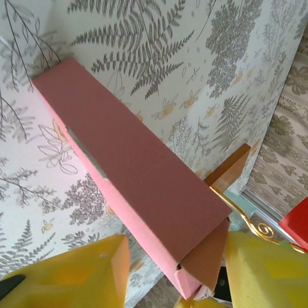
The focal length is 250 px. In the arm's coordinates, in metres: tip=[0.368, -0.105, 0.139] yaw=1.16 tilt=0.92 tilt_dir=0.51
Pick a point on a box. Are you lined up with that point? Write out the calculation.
Box: pixel (133, 167)
Going straight down, the gripper lands at: (23, 97)
Error right in the picture ≈ 0.008 m
Error up in the picture ≈ 0.011 m, after correcting for the viewing angle (in raw pixels, the point is below the landing spot)
Picture right, in the arm's axes = (cos(yaw), sin(yaw)) = (cos(1.16), sin(1.16)) = (0.399, 0.917)
Picture up, in the arm's axes = (-sin(yaw), cos(yaw)) = (-0.917, 0.399)
Move = error right × picture right + error up × picture up = 0.008 × (0.399, 0.917) + 0.011 × (-0.917, 0.399) = (-0.007, 0.012) m
Goal = tip + move = (0.368, -0.105) + (-0.007, 0.012) = (0.361, -0.093) m
Length of the move = √((-0.007)² + 0.012²) = 0.014 m
Lined up (within 0.02 m)? 0.014 < 0.02, so yes
